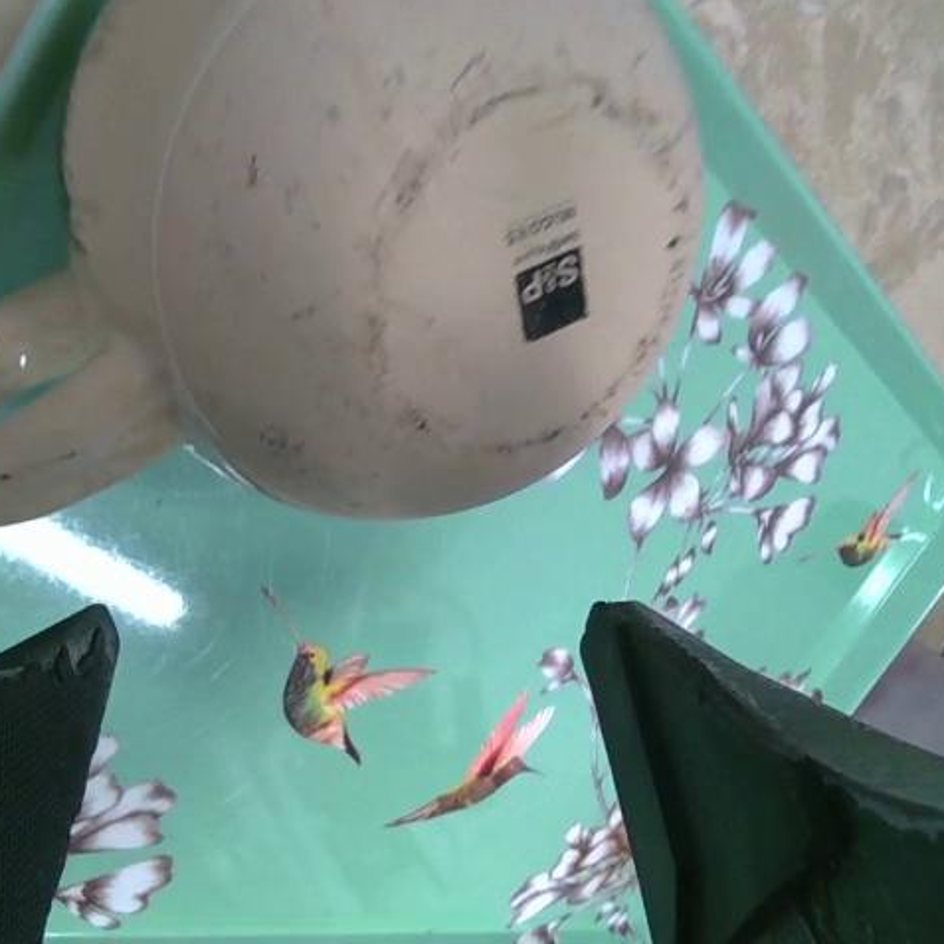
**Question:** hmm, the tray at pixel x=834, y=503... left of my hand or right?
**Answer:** right

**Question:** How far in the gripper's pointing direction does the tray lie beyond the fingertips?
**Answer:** 15 centimeters

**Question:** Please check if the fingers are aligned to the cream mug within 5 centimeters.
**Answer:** no

